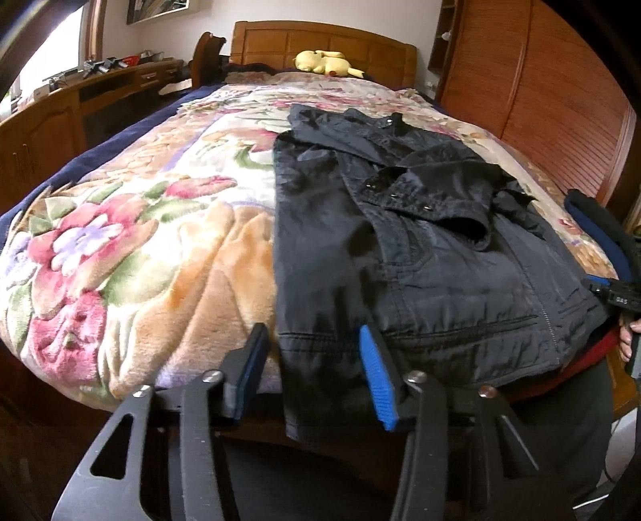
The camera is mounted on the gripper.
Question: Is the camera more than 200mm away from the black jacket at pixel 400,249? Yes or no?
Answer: No.

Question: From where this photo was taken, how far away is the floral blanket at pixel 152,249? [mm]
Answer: 159

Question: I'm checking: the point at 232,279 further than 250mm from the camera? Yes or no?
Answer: No.

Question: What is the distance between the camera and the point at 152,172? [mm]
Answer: 267

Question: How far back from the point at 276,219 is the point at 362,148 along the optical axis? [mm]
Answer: 165

